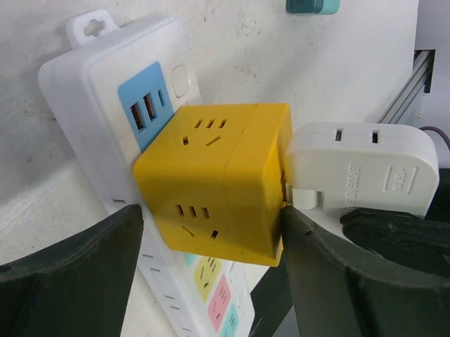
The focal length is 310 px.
Please report the distance between the lens and the yellow cube adapter. [inches] Just the number.
=> 4.8
Grasp planning: width of the yellow cube adapter in inches? Just the number.
=> 2.6
